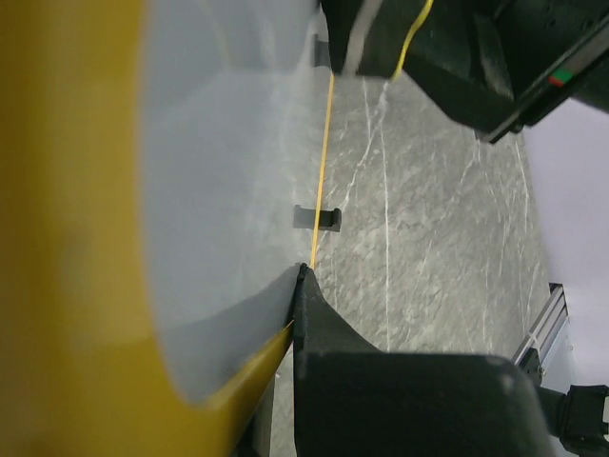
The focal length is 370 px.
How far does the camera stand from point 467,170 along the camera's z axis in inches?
19.68

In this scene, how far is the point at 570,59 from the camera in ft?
0.414

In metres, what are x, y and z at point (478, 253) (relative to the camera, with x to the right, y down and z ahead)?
(0.244, 0.032, 0.517)

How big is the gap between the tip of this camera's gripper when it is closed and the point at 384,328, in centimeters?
26.3

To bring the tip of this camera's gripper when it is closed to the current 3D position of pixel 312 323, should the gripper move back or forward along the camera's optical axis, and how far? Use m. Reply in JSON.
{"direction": "back", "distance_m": 0.060}

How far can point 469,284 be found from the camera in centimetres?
49.9

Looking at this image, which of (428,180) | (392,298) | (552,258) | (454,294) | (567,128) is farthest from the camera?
(552,258)

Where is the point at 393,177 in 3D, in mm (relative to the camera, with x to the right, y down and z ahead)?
(96, -56, 394)

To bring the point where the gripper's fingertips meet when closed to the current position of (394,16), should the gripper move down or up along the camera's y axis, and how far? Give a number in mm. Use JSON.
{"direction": "up", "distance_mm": 75}

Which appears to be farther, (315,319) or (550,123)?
(550,123)

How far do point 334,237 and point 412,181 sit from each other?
0.138m

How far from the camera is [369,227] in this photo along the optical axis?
369 millimetres

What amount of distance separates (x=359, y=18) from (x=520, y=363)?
668mm

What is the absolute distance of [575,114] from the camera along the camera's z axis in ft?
2.000

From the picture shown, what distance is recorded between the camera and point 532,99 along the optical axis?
0.141 m

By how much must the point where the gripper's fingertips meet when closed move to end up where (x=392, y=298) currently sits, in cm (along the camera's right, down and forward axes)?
(10.0, 5.3, 24.2)

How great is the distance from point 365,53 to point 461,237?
430 millimetres

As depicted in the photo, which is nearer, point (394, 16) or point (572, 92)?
point (394, 16)

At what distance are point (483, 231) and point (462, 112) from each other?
0.428 meters

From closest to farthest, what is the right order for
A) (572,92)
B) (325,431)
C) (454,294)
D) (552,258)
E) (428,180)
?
(325,431)
(572,92)
(428,180)
(454,294)
(552,258)

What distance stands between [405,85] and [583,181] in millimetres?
444

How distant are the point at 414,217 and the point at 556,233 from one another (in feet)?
1.522

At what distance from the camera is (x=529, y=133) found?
2.144 feet

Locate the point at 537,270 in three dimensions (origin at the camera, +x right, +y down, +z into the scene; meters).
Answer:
(0.423, 0.072, 0.666)

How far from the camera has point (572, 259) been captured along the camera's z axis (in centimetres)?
71.1

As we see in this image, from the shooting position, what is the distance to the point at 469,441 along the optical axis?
2.9cm

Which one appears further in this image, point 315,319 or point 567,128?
point 567,128
